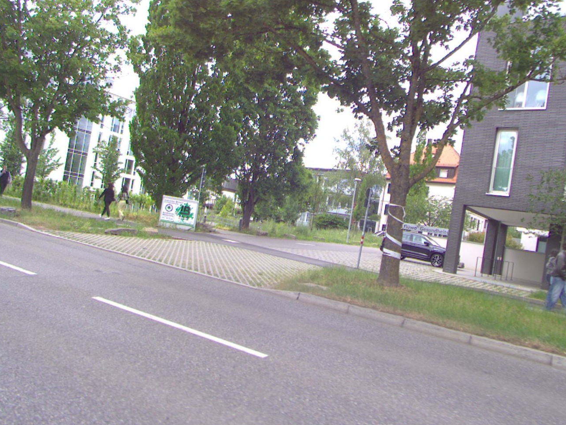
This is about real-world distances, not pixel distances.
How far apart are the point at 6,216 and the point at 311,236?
20.4 metres

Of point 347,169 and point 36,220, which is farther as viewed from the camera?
point 347,169

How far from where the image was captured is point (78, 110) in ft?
61.7

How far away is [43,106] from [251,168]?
13.6 metres

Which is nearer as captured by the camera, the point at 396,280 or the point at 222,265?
the point at 396,280

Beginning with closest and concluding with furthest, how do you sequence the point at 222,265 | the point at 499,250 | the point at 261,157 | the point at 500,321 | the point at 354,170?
the point at 500,321, the point at 222,265, the point at 499,250, the point at 261,157, the point at 354,170

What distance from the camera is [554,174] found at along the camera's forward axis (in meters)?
13.9

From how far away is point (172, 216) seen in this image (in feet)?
69.0

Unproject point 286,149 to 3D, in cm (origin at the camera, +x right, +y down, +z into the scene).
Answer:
(21, -359, 2573)

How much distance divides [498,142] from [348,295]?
1329 cm

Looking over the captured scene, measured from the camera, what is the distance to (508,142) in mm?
17830

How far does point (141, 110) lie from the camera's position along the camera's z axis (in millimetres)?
22731

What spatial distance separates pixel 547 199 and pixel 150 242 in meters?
12.9

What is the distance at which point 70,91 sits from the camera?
18.1 metres

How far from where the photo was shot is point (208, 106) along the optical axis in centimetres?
2239

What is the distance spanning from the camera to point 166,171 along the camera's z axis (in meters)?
22.6

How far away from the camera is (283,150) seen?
83.9 feet

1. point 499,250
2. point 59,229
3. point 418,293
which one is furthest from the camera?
point 499,250

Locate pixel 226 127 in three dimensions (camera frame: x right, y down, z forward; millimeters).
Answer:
(-3174, -4580, 24440)

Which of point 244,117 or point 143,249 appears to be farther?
point 244,117

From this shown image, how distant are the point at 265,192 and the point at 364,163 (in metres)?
31.9

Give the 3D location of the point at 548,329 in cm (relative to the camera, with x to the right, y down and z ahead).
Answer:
(449, 189, 714)

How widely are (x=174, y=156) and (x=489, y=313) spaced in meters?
17.0
